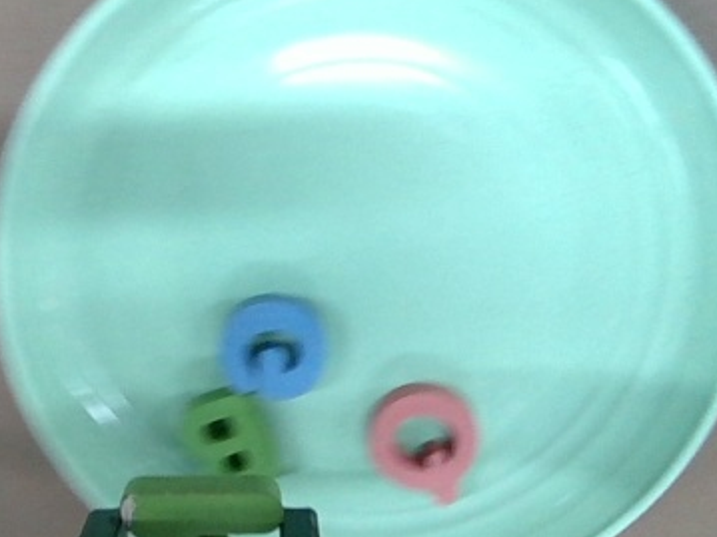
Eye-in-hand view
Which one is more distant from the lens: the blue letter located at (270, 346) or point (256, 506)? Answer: blue letter located at (270, 346)
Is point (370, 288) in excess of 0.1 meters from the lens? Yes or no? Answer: Yes
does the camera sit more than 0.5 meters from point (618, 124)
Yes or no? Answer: No
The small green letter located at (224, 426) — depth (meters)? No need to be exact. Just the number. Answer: 0.23
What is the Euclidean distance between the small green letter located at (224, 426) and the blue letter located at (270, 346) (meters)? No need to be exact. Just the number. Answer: 0.03
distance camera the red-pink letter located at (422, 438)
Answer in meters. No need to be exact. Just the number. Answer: 0.24
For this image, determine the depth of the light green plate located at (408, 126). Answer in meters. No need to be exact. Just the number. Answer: 0.21
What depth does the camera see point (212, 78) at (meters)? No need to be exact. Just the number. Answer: 0.21
